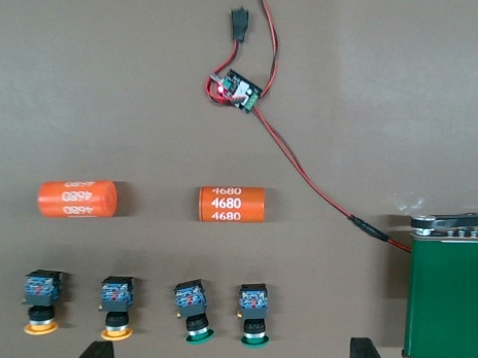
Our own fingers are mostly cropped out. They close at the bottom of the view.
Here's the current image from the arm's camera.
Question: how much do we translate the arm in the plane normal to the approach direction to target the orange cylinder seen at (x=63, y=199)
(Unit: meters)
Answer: Left 0.226 m, up 0.033 m

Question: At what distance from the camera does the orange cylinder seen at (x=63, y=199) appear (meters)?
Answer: 0.478 m

